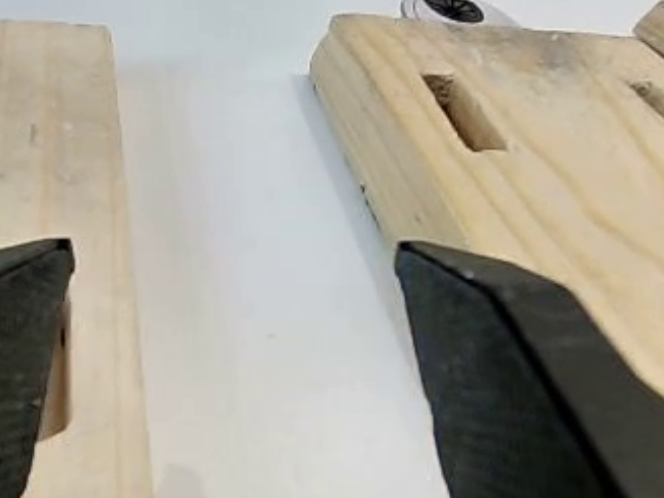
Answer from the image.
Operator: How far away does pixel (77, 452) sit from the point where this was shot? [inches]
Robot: 3.6 inches
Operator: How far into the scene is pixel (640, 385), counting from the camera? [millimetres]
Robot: 64 millimetres
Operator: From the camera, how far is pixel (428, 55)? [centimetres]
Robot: 20.2 centimetres
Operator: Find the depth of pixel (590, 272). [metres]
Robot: 0.152 metres
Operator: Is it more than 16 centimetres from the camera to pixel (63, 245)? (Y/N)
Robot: N
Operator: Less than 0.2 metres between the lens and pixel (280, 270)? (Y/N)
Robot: Y
